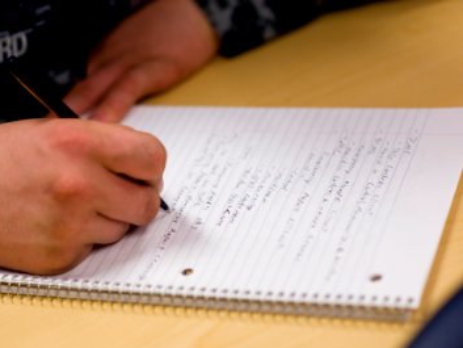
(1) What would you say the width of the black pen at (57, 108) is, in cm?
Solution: 0.9 cm
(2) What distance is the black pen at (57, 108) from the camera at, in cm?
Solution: 77.4 cm
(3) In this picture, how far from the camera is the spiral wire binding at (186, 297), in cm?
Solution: 68.8 cm
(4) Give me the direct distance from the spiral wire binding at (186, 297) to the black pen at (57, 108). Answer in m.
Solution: 0.164 m
